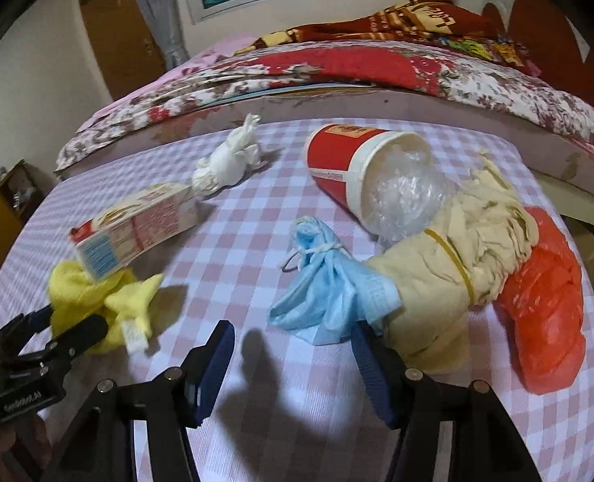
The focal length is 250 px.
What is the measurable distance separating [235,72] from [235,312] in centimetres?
40.3

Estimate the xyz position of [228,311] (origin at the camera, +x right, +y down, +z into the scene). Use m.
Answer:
(-0.042, 0.043, 0.141)

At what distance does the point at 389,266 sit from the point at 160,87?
1.837ft

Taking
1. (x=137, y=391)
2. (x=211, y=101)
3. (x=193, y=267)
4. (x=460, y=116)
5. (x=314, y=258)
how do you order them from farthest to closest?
(x=211, y=101)
(x=460, y=116)
(x=193, y=267)
(x=314, y=258)
(x=137, y=391)

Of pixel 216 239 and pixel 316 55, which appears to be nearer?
pixel 216 239

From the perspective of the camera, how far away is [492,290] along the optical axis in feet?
0.265

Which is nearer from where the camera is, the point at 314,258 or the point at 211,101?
the point at 314,258

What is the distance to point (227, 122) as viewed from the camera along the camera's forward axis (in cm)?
38.8

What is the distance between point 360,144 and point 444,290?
8.8 centimetres

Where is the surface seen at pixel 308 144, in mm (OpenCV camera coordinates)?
(9, -73, 175)

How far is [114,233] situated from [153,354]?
0.086 metres

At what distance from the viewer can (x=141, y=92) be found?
0.550 meters

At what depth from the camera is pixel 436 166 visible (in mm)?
199

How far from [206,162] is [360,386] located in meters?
0.232

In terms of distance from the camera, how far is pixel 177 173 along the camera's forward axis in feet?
0.915

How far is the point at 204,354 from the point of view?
78 mm

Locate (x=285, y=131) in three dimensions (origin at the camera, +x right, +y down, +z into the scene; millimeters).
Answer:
(-15, -142, 294)

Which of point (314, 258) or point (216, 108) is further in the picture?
point (216, 108)

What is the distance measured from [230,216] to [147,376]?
5.51 inches

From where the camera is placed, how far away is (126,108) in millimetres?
415

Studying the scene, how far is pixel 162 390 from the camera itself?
5.5 centimetres

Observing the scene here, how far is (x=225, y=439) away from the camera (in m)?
0.089

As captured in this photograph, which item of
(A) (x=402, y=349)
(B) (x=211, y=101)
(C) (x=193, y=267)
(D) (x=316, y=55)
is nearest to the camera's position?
(A) (x=402, y=349)
